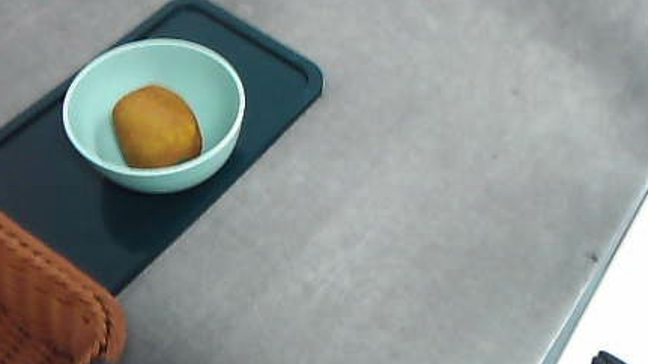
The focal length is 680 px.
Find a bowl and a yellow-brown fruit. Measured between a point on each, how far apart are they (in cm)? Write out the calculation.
Bowl: pixel (89, 142), depth ≈ 48.4 cm
Yellow-brown fruit: pixel (157, 127), depth ≈ 47.2 cm
Offset across the image ≈ 5.2 cm
Depth offset = 48.4 − 47.2 = 1.2 cm
Straight-line distance = √(offset across the image² + depth offset²) = √(5.2² + 1.2²) = 5.3 cm
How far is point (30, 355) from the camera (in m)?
0.418
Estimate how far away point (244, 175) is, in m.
0.518
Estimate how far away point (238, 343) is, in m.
0.443
